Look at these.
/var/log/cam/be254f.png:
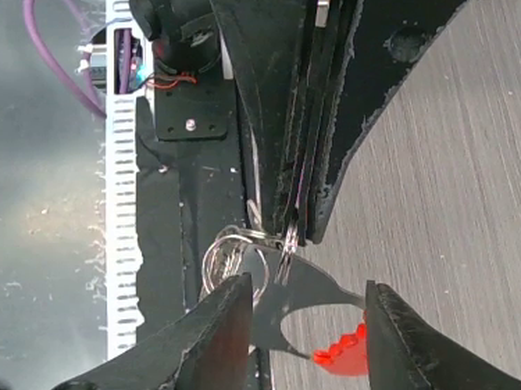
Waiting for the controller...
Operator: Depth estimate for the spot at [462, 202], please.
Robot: about 53.1 cm
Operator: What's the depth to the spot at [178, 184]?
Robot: about 53.2 cm
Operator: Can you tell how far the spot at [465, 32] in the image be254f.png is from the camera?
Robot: about 60.5 cm
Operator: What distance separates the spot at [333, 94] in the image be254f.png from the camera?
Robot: about 11.5 cm
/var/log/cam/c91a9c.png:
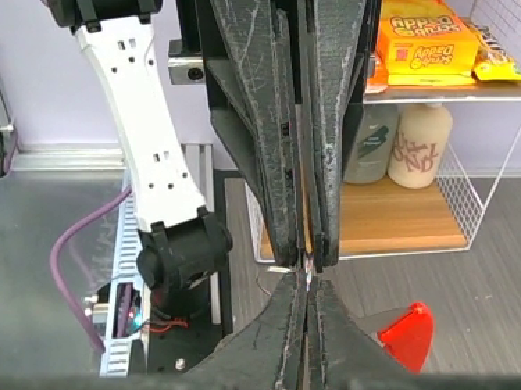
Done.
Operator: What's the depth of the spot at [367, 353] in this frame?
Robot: about 8.8 cm
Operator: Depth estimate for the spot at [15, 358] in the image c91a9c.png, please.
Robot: about 58.6 cm
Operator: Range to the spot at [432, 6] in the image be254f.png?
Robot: about 8.9 cm
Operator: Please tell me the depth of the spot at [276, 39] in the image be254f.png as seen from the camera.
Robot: about 10.3 cm
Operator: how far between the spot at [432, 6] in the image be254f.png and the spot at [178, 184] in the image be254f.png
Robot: about 45.6 cm
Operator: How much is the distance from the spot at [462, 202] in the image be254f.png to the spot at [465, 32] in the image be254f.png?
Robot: about 20.7 cm
